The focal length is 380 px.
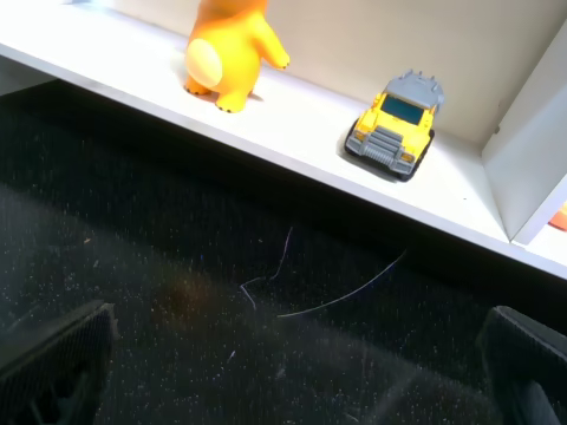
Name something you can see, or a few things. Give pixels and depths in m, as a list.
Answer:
- yellow truck (396,122): 0.296 m
- orange duck (227,53): 0.305 m

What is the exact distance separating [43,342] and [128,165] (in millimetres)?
340

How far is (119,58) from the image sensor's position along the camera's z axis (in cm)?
37.4

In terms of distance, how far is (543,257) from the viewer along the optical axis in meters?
0.287

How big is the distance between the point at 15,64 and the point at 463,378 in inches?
21.35

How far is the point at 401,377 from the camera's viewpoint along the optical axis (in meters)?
0.279

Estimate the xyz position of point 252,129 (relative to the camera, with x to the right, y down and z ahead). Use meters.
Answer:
(-0.027, -0.071, 0.325)

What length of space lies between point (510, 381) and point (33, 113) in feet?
1.606

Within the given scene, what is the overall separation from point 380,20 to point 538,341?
401mm

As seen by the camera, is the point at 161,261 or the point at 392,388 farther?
the point at 161,261

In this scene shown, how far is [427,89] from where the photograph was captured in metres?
0.307

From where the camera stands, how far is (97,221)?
1.046 feet

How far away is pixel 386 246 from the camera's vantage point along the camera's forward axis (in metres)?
0.401

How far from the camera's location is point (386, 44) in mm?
414

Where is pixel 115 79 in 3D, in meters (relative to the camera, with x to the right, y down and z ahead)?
(-0.149, -0.117, 0.334)

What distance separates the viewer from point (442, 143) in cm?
41.7

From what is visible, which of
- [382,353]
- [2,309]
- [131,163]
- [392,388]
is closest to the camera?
[2,309]

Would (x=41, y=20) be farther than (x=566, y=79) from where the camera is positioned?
Yes
